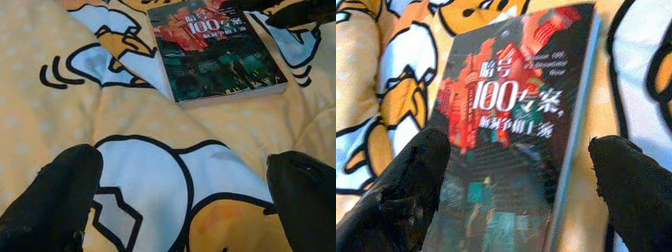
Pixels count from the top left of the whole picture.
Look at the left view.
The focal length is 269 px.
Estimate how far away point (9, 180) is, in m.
0.208
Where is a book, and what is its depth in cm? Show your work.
Pixel: (214, 47)
Opposite edges: (163, 60), (258, 36)
Size in pixels = sqrt((258 - 163)^2 + (60 - 36)^2) = 98 px
Actual size ≈ 13.5 cm
Depth = focal length * actual size / size in pixels = 269 * 13.5 / 98 = 37.1 cm
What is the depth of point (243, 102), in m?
0.312
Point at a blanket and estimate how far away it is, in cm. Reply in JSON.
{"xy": [146, 198], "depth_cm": 22.4}
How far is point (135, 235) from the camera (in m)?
0.216
